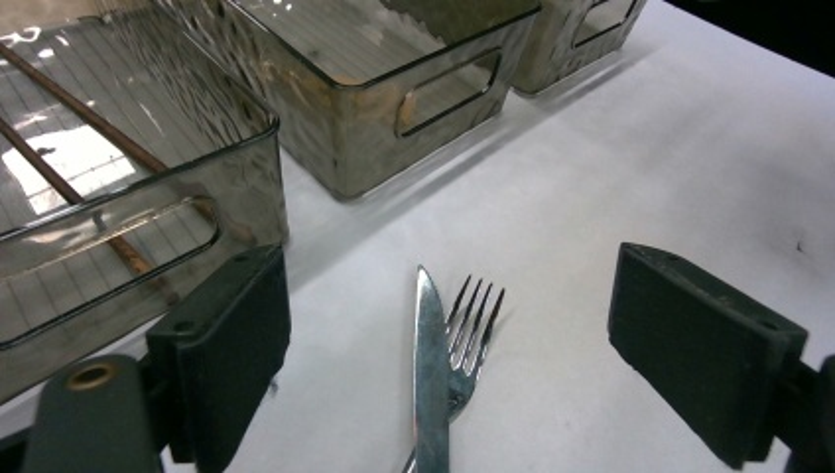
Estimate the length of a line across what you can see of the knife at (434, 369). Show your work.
Real span ≈ 1.5 cm
Edges: (414, 369), (448, 369)
Span in pixels = 448 − 414 = 34 px
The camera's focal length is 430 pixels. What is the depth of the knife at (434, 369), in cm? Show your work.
Distance = focal length × real span / span in pixels = 430 × 1.5 / 34 = 19.0 cm
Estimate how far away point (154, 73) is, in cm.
27.2
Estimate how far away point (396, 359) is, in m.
0.193
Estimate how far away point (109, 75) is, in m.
0.276
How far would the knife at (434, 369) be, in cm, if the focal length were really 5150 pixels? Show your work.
Distance = focal length × real span / span in pixels = 5150 × 1.5 / 34 = 227.2 cm
